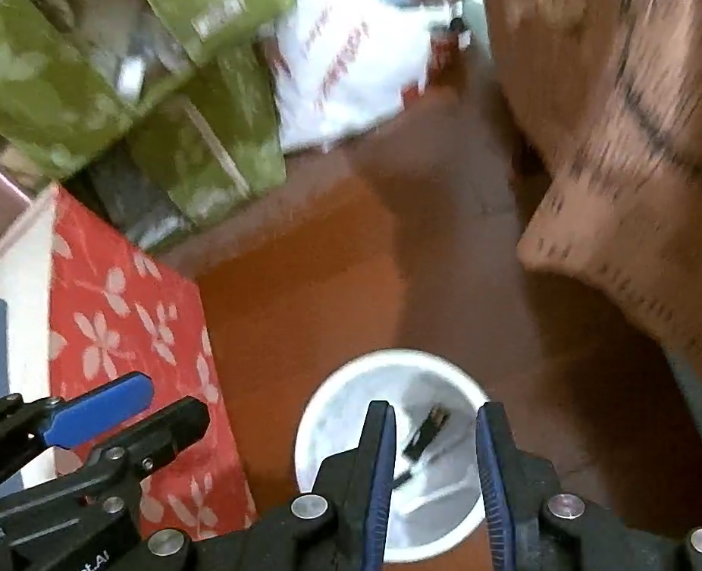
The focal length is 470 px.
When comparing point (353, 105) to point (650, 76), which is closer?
point (650, 76)

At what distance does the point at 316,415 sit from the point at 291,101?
1.782ft

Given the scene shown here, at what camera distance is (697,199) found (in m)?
0.174

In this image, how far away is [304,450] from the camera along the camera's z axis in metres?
0.409

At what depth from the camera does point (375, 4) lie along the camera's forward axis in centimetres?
64.8

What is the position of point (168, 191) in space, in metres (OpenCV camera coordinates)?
(-0.306, -0.155, 0.727)

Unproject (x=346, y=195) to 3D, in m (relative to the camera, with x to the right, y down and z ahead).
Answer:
(-0.010, -0.144, 0.743)

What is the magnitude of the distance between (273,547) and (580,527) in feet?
0.166

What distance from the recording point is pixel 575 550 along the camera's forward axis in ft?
0.198

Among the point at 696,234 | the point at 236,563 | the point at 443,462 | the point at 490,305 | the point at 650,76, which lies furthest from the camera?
the point at 490,305

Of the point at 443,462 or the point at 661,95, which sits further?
the point at 443,462

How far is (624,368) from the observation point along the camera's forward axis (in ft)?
1.604

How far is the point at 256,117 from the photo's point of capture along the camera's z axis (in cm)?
70.6

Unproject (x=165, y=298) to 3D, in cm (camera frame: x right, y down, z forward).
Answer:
(-26.8, 1.6, 63.7)

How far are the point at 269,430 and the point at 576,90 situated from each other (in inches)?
21.92

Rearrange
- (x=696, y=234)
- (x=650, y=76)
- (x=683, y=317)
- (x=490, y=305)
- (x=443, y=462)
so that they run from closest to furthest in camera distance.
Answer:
(x=650, y=76), (x=696, y=234), (x=683, y=317), (x=443, y=462), (x=490, y=305)

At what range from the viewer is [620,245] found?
22.6 cm

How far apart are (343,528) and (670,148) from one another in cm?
20.5

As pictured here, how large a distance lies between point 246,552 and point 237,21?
20.25 inches

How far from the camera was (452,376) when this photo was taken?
0.386 meters

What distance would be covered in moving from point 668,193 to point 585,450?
391 mm

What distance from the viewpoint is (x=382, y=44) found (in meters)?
0.675

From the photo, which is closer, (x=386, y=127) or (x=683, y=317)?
(x=683, y=317)
